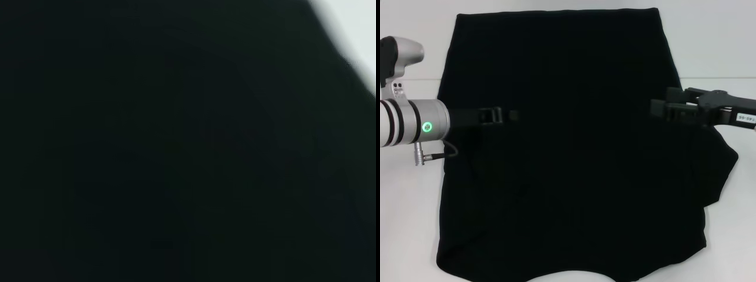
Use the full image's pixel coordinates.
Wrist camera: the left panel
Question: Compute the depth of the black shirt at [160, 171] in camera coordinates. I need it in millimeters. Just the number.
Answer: 332

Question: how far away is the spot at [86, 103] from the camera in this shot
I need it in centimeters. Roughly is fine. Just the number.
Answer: 34

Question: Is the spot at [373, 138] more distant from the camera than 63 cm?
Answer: No.

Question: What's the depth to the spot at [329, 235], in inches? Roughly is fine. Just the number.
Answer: 14

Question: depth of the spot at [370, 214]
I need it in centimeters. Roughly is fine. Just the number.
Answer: 41

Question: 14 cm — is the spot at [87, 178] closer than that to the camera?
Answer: No.

